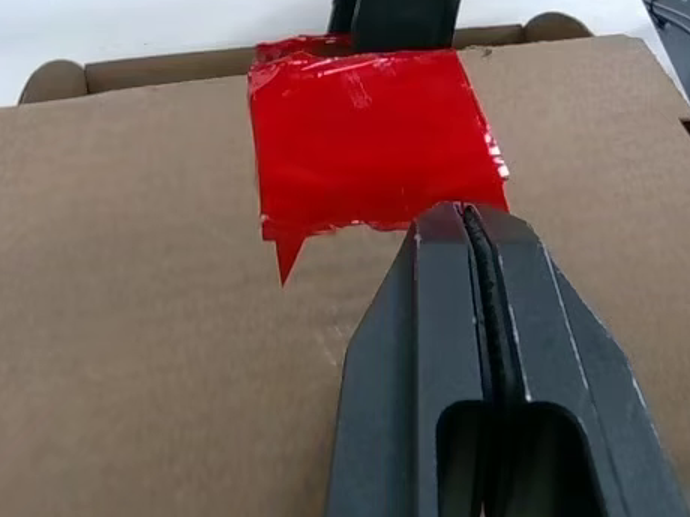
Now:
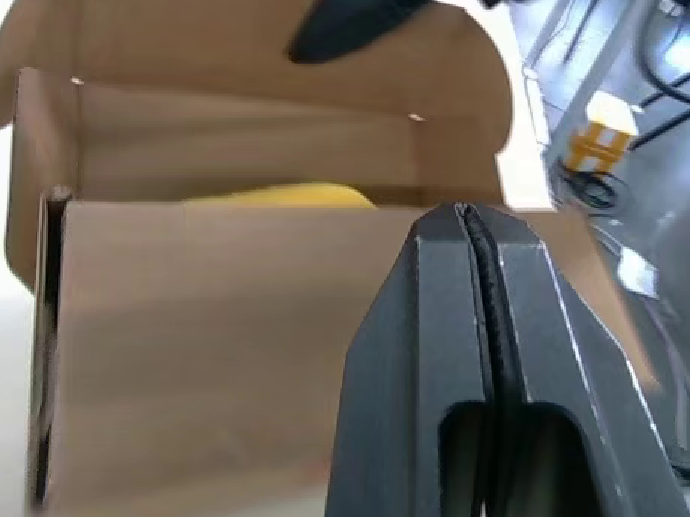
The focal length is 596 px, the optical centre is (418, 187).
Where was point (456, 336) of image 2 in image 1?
on the gripper
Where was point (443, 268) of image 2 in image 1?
on the gripper
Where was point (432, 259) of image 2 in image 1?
on the gripper
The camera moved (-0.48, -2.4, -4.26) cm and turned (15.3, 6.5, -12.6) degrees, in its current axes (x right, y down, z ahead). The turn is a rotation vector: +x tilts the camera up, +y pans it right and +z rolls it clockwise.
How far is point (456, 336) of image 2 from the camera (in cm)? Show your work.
Match in image 1: it moves with the camera, so can't triangulate
Depth by eye ≈ 6.2 cm
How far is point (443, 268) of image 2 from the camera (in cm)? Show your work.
Match in image 1: it moves with the camera, so can't triangulate
Depth by eye ≈ 7.0 cm
